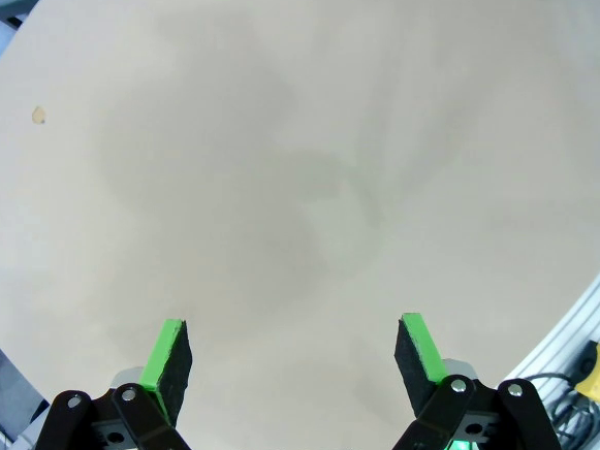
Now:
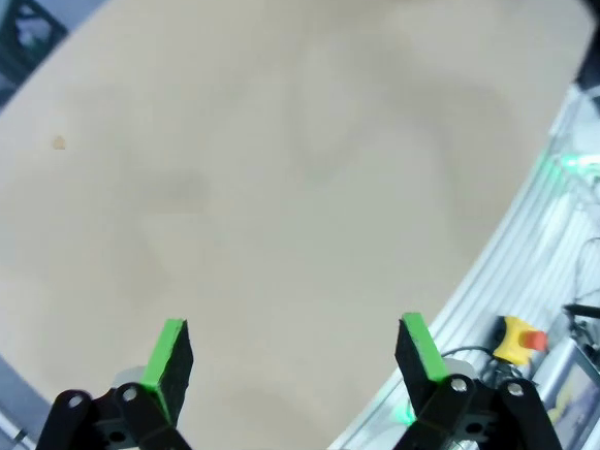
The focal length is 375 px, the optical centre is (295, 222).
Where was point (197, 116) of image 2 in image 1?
[204, 72]
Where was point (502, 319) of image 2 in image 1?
[593, 345]
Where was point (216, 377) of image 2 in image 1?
[224, 408]
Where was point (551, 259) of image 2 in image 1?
out of view
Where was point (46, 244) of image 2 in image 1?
[33, 236]
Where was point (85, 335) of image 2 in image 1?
[78, 342]
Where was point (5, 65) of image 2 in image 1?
hidden
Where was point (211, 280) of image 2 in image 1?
[219, 298]
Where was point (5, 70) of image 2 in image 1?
hidden
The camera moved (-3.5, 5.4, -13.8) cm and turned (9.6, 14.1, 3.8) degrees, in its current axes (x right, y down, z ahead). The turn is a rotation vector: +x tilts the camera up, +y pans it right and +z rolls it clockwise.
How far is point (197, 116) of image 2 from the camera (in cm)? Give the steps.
In image 1: (204, 72)
Lens distortion: too large to triangulate
Depth ≈ 40.1 cm
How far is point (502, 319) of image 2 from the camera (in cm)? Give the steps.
In image 1: (593, 345)
Lens distortion: too large to triangulate
Depth ≈ 63.2 cm
